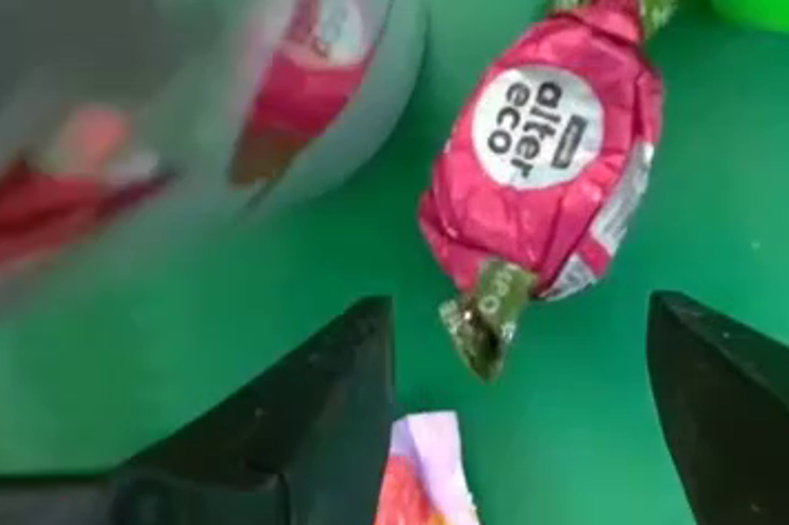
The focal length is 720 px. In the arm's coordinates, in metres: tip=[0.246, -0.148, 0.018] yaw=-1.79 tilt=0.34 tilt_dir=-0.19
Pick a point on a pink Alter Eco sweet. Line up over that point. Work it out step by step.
Pink Alter Eco sweet: at (544, 151)
Where the gripper would land: (513, 336)
Error right in the picture ≈ 0.005 m
Error up in the picture ≈ 0.029 m
Picture right, in the arm's axes = (cos(yaw), sin(yaw)) = (cos(-1.79), sin(-1.79)) = (-0.217, -0.976)
Picture up, in the arm's axes = (-sin(yaw), cos(yaw)) = (0.976, -0.217)
Move = error right × picture right + error up × picture up = 0.005 × (-0.217, -0.976) + 0.029 × (0.976, -0.217) = (0.027, -0.011) m
New position = tip + move = (0.246, -0.148) + (0.027, -0.011) = (0.273, -0.159) m
Length of the move = √(0.027² + (-0.011)²) = 0.029 m
Already lined up (within 0.02 m)? 0.029 ≥ 0.02, so no
